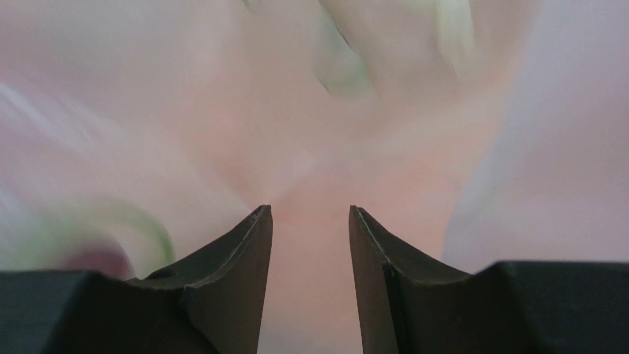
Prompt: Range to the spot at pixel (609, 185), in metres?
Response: about 0.238 metres

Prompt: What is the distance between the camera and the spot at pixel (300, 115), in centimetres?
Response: about 21.6 centimetres

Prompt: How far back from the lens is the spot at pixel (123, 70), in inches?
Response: about 7.9 inches

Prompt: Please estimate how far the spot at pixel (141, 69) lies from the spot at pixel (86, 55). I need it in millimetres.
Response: about 33 millimetres

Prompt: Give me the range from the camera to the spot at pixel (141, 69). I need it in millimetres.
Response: about 202 millimetres

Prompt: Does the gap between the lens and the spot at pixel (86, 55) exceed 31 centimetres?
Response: no

